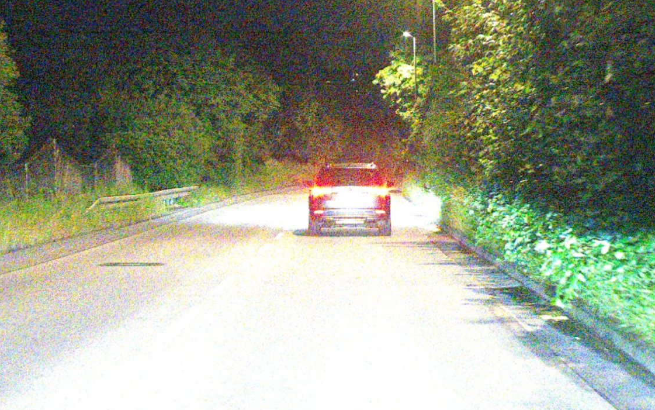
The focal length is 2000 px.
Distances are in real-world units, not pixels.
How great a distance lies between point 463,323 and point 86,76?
183 feet

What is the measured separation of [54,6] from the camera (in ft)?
244

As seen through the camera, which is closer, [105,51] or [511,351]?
[511,351]

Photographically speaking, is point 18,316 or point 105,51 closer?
point 18,316

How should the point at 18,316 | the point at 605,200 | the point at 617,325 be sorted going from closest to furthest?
the point at 605,200 → the point at 617,325 → the point at 18,316

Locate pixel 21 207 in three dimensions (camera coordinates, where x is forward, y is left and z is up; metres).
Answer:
(39.44, 6.00, -0.04)

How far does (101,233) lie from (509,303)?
1994 centimetres

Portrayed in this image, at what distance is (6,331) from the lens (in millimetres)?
18675

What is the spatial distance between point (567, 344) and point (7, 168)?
2507 centimetres

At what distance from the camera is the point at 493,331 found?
61.3ft

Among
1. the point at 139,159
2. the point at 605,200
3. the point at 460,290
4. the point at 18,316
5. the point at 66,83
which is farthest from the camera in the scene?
the point at 66,83

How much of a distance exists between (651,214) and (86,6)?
64.5m

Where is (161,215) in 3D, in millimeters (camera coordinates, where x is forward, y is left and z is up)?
(52219, 4311, -268)

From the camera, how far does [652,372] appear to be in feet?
49.1

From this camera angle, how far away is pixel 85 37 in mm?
76749

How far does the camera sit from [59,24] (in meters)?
76.4

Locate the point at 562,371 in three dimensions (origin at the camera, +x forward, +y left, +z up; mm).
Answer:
(15188, -1789, -1255)

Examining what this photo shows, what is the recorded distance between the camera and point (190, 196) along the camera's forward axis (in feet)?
211

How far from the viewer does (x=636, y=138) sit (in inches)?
616

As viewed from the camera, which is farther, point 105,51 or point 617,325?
point 105,51

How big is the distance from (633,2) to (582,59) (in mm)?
2178

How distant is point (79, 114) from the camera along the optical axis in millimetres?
70901

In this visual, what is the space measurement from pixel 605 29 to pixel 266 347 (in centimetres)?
392
